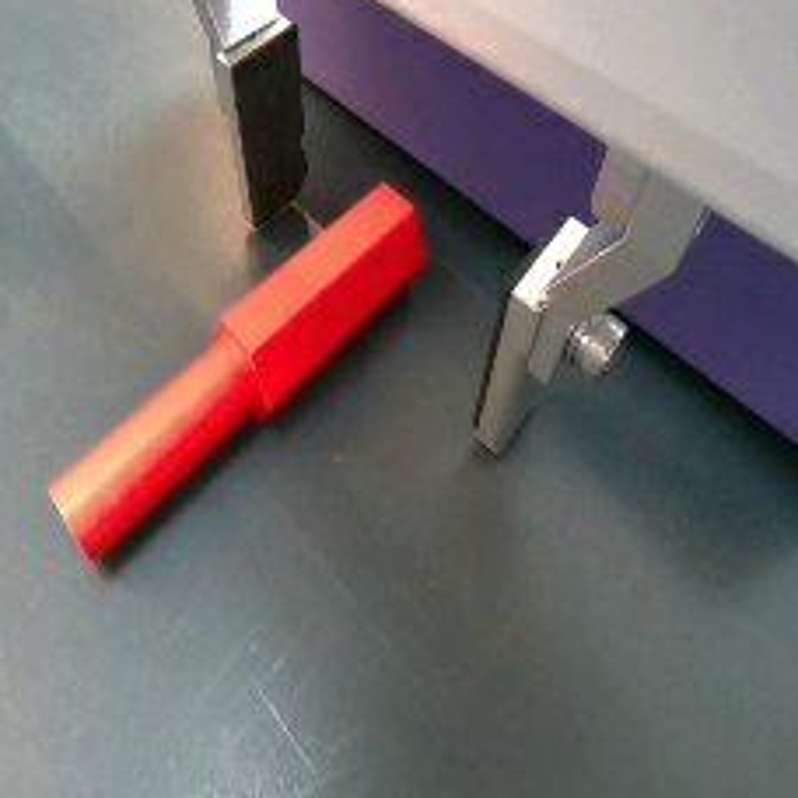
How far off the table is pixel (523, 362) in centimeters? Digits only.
2.2
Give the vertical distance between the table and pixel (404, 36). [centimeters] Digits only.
3.1
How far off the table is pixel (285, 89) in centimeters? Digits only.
2.5
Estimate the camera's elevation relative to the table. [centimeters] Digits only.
11.1
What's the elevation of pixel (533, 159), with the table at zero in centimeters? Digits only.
2.4
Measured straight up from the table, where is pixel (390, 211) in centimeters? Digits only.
2.0
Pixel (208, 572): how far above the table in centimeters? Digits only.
0.0
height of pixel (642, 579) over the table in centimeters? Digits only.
0.0
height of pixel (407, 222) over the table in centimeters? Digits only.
1.9
